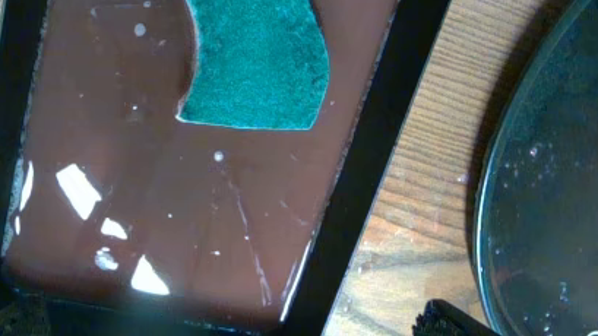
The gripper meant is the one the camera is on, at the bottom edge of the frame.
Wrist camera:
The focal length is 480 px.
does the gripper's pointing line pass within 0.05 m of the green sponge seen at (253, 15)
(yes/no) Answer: Yes
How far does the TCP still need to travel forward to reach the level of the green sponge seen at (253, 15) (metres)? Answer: Around 0.151 m
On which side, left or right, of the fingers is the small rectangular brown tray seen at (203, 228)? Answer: Left
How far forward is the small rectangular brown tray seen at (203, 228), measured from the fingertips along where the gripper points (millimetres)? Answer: Around 156 mm
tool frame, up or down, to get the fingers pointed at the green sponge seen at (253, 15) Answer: Up
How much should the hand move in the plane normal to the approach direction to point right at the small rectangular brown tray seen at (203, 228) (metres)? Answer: 0.018 m to the left / 0.085 m down
